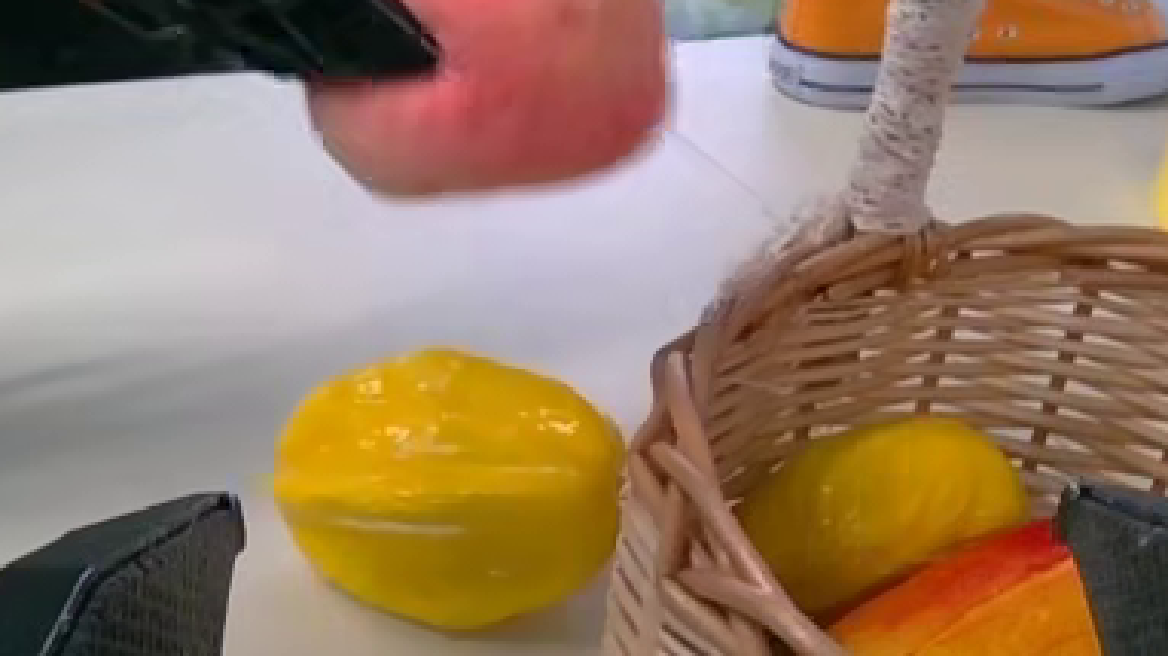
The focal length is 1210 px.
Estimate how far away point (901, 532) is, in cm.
28.1
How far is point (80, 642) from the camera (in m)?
0.069
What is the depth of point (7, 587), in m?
0.073
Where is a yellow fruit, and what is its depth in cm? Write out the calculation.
Pixel: (449, 480)
Edge pixels: (408, 619), (486, 362)
Size in the image = √((486 − 408)² + (619 − 362)²) = 269 px
Real size ≈ 6.6 cm
Depth = focal length × real size ÷ size in the image = 1210 × 6.6 ÷ 269 = 29.7 cm
